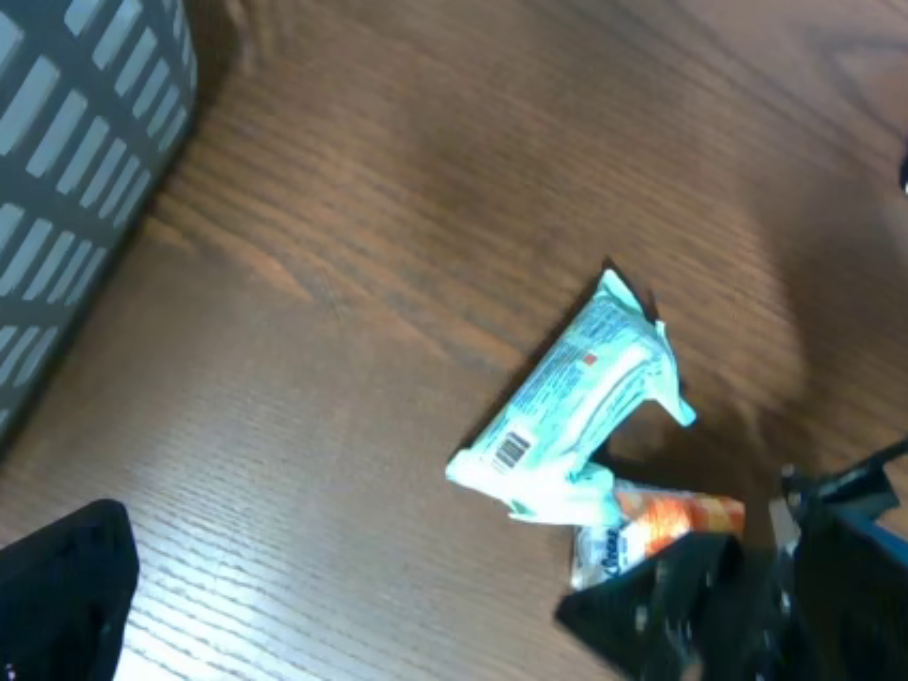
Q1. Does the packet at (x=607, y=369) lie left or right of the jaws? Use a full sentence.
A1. From the hand's current position, the packet at (x=607, y=369) is to the right.

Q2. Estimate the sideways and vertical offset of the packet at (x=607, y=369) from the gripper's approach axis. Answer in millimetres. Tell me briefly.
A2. Shift 67 mm right and 96 mm down.

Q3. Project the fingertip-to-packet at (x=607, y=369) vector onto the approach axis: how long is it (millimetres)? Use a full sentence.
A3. Measured along the approach axis, the fingertips are short of the packet at (x=607, y=369) by 198 mm.

